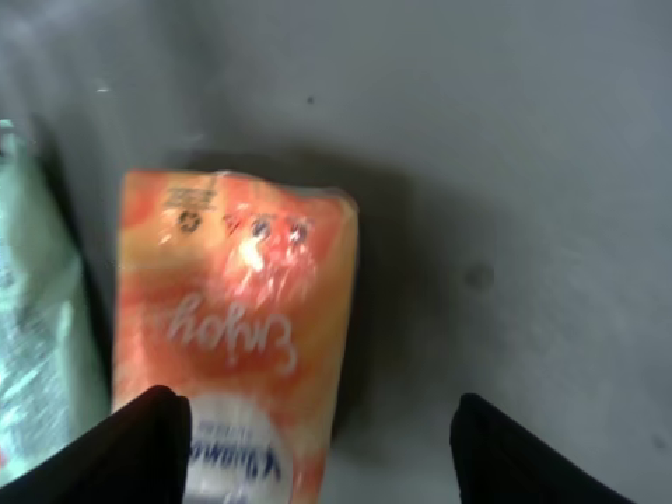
Q1. Please tell me the depth of the surface at column 108, row 385 as seen from the camera. Measure in cm.
A1. 12.2 cm

Q2. Can you tell how far the surface at column 174, row 303 is from the camera, in cm?
A2. 10.0 cm

Q3. Compute the depth of the surface at column 633, row 172 in camera coordinates. Measure in cm.
A3. 10.7 cm

